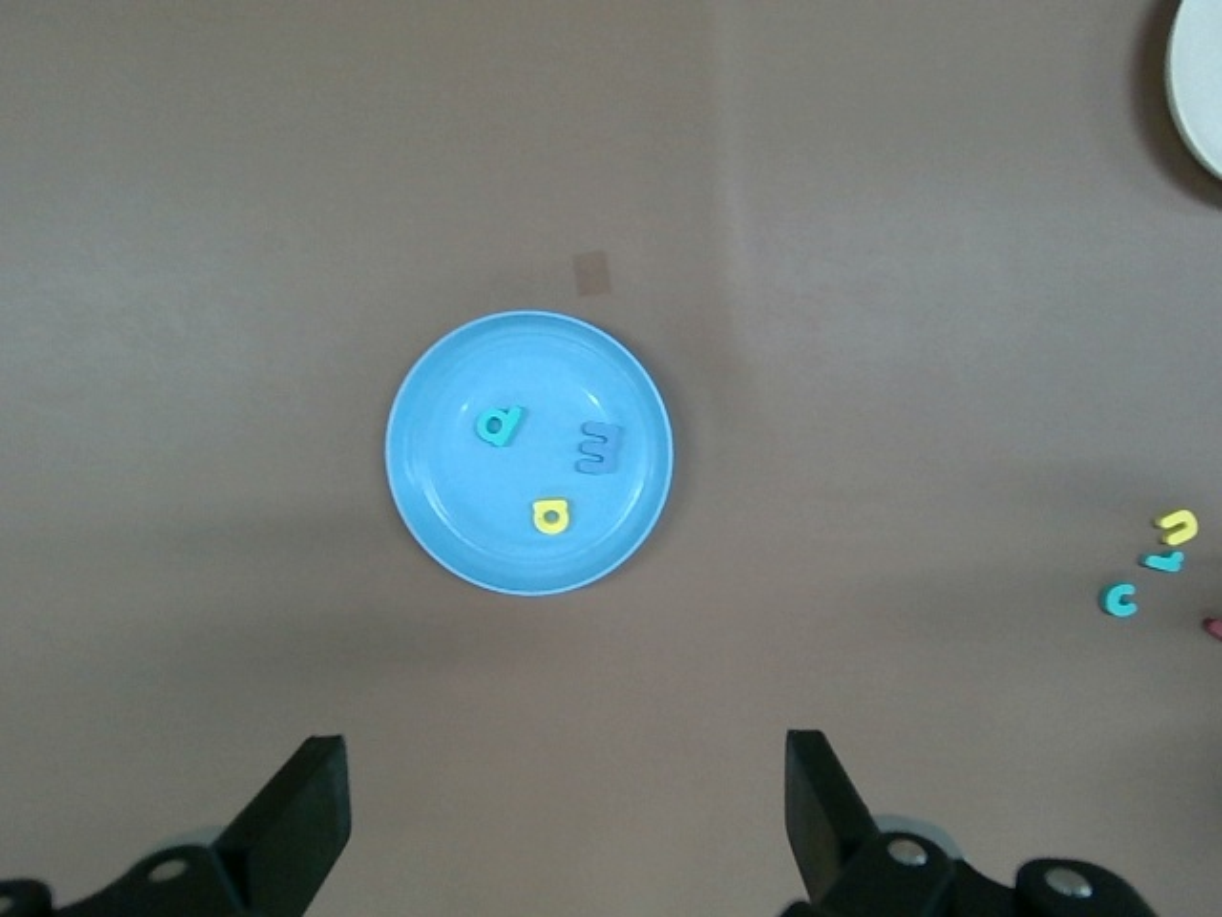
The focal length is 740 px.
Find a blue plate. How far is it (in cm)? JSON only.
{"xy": [527, 430], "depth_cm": 53.0}
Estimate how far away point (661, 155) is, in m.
0.517
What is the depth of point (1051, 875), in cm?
9.7
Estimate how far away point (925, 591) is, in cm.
55.5
